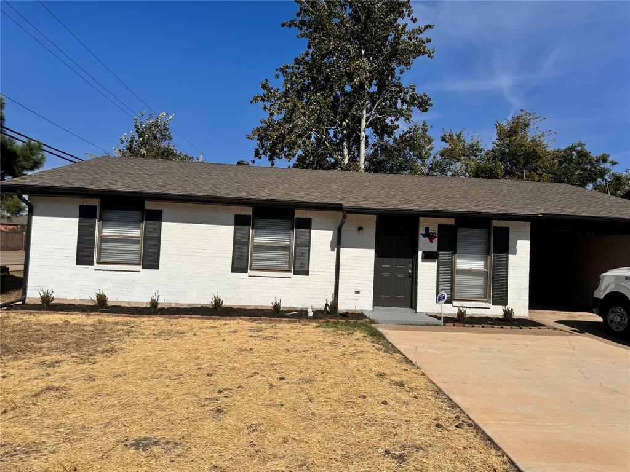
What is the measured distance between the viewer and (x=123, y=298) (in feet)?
31.1

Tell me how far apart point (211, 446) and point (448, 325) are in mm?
7087

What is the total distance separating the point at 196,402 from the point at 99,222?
7.44 m

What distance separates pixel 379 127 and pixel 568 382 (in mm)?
22646

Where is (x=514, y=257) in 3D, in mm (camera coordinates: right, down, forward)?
(5510, 588, 9992)

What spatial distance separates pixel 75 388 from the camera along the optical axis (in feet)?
14.0

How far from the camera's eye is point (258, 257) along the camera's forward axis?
984cm

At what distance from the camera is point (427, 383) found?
15.6 ft

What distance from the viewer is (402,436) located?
11.0ft

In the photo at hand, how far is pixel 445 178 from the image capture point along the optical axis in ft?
46.2

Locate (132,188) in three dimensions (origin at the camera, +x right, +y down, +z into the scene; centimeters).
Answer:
(-477, -125, 945)

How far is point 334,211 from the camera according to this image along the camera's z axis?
987 cm

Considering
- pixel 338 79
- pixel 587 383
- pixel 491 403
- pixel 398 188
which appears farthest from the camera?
pixel 338 79

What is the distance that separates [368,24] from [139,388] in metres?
25.3

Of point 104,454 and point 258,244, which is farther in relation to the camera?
point 258,244

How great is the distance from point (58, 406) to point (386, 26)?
25.9 meters

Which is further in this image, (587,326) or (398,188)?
(398,188)

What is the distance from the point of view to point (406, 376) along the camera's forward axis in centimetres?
498

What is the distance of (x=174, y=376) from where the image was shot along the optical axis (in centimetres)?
473

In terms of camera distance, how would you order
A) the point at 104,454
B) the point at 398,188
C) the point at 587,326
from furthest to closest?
1. the point at 398,188
2. the point at 587,326
3. the point at 104,454

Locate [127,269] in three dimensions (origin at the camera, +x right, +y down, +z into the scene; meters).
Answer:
(-4.95, 0.88, 9.50)

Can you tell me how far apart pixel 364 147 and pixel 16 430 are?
23.3 metres

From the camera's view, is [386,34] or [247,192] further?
[386,34]
